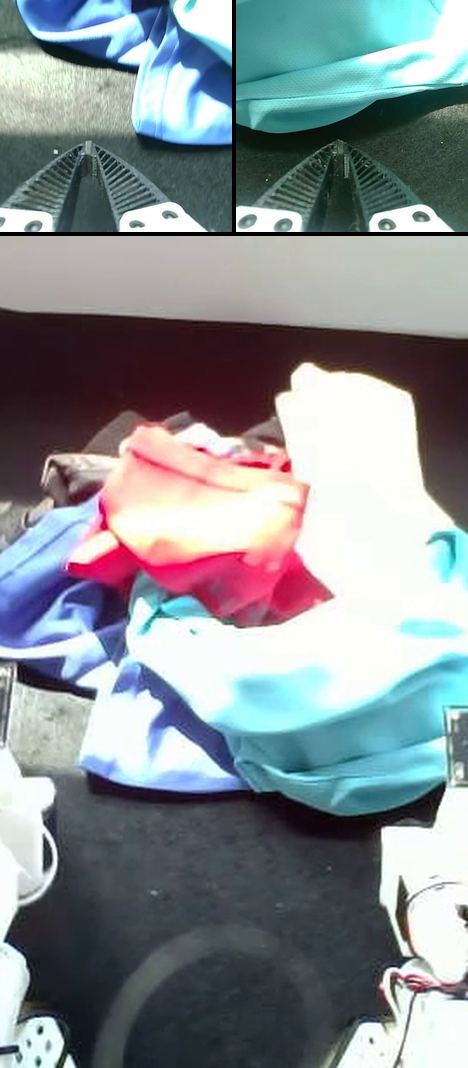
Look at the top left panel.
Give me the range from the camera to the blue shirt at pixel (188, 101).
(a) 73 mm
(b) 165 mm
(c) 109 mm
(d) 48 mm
(b)
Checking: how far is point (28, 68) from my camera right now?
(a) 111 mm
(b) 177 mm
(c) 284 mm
(b)
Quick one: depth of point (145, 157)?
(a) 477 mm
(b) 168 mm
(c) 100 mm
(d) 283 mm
(b)
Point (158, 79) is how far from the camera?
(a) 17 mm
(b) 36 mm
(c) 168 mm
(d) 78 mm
(c)
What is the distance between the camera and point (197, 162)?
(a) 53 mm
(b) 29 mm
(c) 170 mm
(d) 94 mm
(c)
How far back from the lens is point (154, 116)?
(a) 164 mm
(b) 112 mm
(a)
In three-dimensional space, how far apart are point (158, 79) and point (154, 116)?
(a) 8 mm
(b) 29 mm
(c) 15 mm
(b)
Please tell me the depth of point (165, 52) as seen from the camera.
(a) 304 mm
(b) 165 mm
(b)
